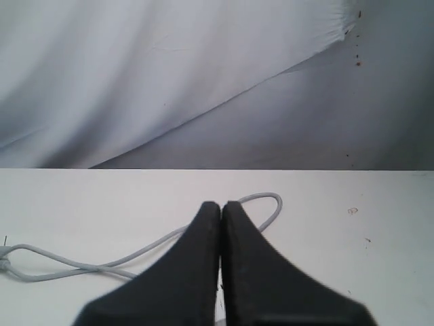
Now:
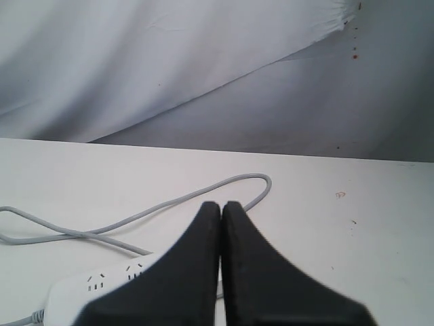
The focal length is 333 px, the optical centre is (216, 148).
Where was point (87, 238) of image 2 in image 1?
[103, 272]
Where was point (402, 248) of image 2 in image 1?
[419, 267]
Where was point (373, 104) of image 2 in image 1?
[379, 110]
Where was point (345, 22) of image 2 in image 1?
[346, 32]
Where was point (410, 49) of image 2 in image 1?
[414, 54]
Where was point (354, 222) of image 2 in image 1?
[369, 240]
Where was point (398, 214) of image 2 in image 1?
[412, 230]
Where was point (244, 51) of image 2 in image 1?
[246, 66]
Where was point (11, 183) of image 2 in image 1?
[25, 215]
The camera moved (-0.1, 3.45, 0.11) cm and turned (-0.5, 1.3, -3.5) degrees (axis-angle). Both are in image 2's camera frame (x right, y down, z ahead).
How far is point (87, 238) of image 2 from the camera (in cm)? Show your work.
Same point in image 1: (103, 272)
Lens distortion: small
Without the rotation = (103, 272) rotated by (0.5, -1.3, 3.5) degrees = (88, 262)
Disparity in y = 262 - 238 = 24 px
Pixels from centre = 262 - 148 = 114 px
Depth = (focal length * move down - pixels from centre * move ahead) / disparity = (333 * 3.45 - 114 * 0.11) / 24 = (1148.85 - 12.54) / 24 = 1136.31 / 24 = 47.3 cm
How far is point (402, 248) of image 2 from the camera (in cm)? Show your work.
Same point in image 1: (419, 267)
Lens distortion: small
Without the rotation = (419, 267) rotated by (0.5, -1.3, 3.5) degrees = (401, 274)
Disparity in y = 274 - 248 = 26 px
Pixels from centre = 274 - 148 = 126 px
Depth = (focal length * move down - pixels from centre * move ahead) / disparity = (333 * 3.45 - 126 * 0.11) / 26 = (1148.85 - 13.86) / 26 = 1134.99 / 26 = 43.7 cm
